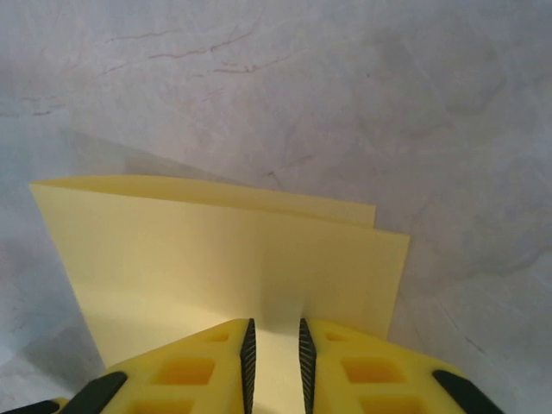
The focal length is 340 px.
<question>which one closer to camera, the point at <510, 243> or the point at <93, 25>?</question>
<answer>The point at <510, 243></answer>
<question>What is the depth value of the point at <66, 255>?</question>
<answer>114 mm</answer>
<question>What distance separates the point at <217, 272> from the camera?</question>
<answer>93 mm</answer>
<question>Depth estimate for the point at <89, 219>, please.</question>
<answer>103 mm</answer>
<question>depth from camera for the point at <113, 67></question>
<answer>89 mm</answer>
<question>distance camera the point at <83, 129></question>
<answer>102 mm</answer>
